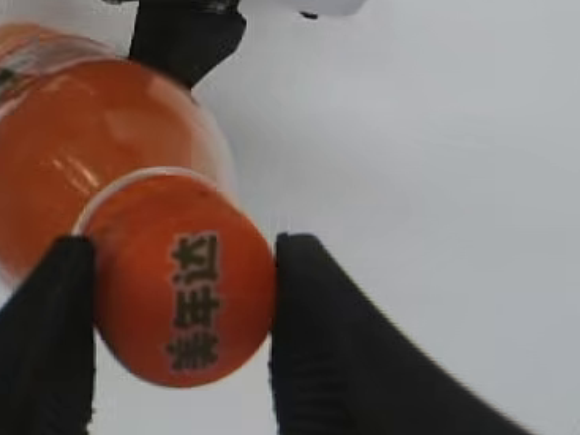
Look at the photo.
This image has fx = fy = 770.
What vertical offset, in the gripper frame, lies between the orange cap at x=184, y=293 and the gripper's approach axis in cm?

up: 0.8 cm

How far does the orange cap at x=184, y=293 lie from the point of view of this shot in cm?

10.9 cm

